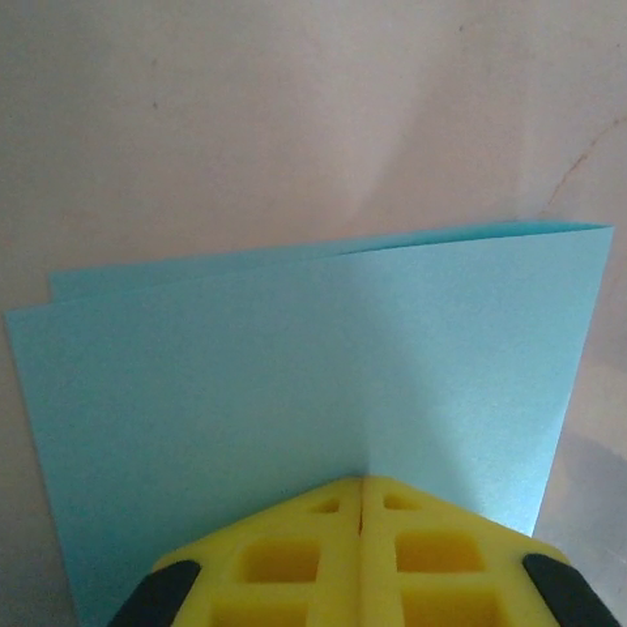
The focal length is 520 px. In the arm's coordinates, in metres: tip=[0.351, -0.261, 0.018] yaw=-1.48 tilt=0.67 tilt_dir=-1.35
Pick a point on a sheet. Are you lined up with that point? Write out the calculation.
Sheet: at (314, 379)
Going straight down, the gripper lands at: (359, 502)
Error right in the image ~ -0.008 m
Error up in the image ~ 0.029 m
Image right, in the arm's axes = (cos(yaw), sin(yaw)) = (cos(-1.48), sin(-1.48)) = (0.091, -0.996)
Image up, in the arm's axes = (-sin(yaw), cos(yaw)) = (0.996, 0.091)
Move = error right * image right + error up * image up = -0.008 * (0.091, -0.996) + 0.029 * (0.996, 0.091) = (0.028, 0.011) m
New position = tip + move = (0.351, -0.261) + (0.028, 0.011) = (0.379, -0.250) m
Distance to move = sqrt(0.028**2 + 0.011**2) = 0.030 m
Lined up (within 0.02 m)? 0.030 >= 0.02, so no
